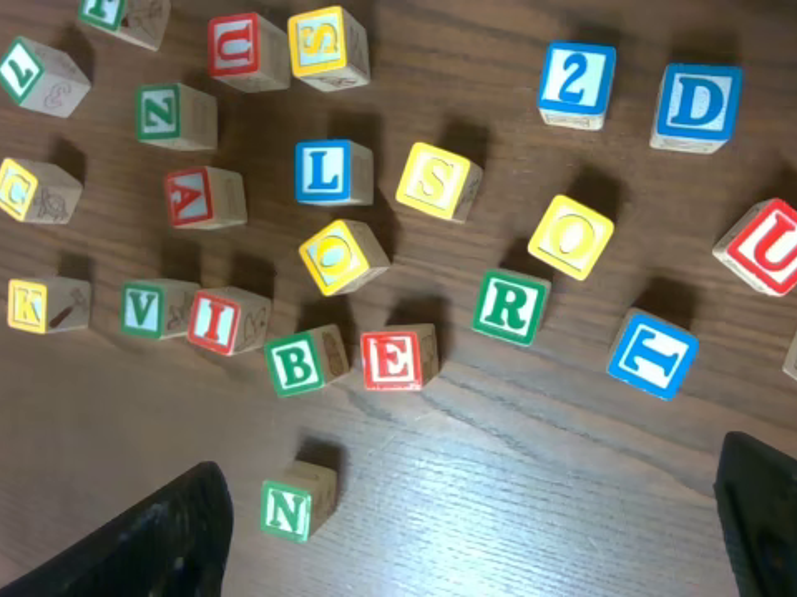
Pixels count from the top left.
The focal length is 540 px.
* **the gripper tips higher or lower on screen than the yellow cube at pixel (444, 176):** Lower.
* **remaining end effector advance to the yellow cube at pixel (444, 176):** 182 mm.
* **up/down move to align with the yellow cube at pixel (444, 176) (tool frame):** Up by 17 mm.
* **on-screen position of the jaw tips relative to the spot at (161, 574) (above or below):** Above.
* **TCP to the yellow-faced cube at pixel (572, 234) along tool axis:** 159 mm.
